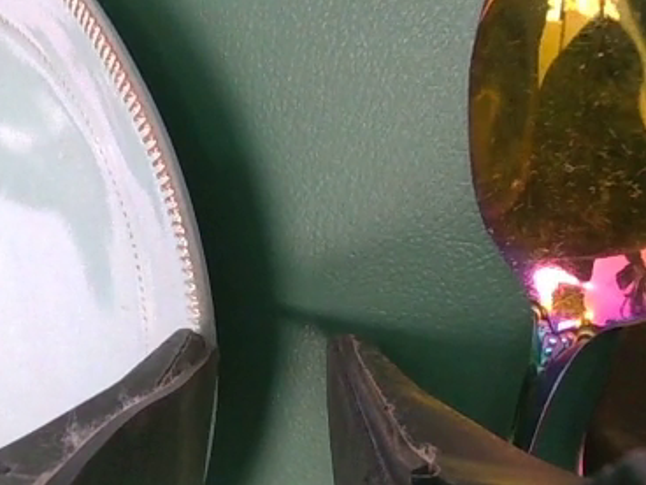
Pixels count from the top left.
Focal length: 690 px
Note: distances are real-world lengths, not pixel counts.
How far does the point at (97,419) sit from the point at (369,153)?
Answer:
7.8 centimeters
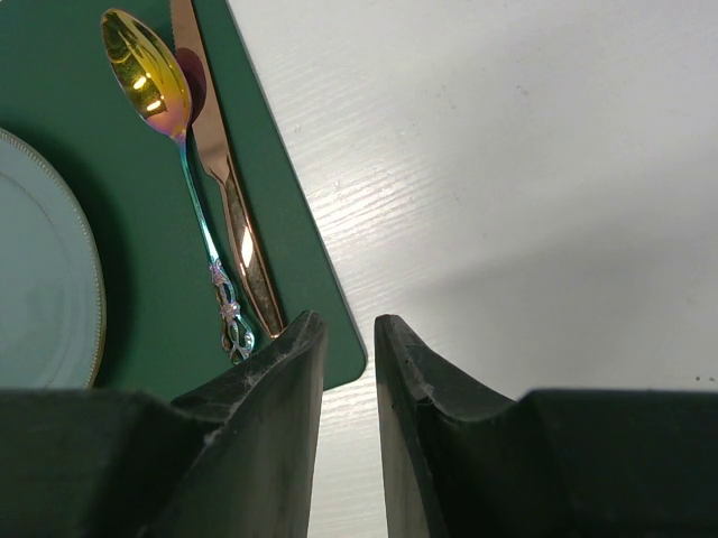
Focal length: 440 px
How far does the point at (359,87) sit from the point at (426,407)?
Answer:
20.0 centimeters
